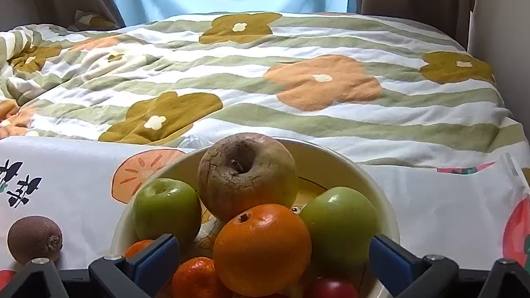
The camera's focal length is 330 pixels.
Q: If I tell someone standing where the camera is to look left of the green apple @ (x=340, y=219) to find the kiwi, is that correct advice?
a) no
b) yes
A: b
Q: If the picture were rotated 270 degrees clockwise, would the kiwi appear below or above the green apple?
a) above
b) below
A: b
